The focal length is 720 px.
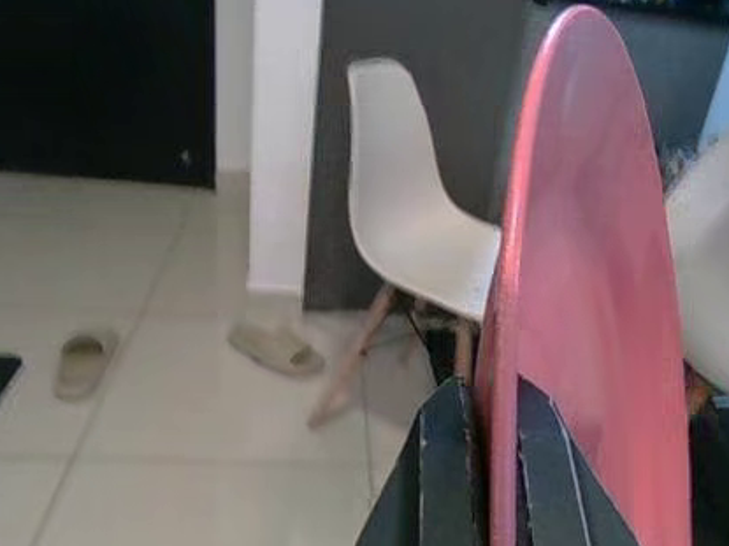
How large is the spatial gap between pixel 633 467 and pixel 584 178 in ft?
0.282

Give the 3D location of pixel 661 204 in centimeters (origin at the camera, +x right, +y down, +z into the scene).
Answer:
(7.8, -1.8, 18.2)

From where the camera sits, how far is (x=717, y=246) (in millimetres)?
900

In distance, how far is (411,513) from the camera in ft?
0.248

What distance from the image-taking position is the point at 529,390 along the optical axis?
0.290ft

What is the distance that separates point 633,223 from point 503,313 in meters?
0.112

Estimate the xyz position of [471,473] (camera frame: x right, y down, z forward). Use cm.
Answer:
(1.2, 2.2, 7.8)

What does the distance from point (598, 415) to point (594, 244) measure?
0.148 feet

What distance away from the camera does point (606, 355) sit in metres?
0.186

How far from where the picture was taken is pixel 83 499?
108.6cm

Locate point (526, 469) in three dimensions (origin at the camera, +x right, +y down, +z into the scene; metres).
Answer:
(0.018, 0.022, 0.077)

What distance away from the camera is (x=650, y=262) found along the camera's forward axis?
0.187m

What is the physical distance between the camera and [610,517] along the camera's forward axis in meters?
0.073

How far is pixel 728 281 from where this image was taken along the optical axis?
89.7 centimetres

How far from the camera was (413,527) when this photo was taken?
0.243ft
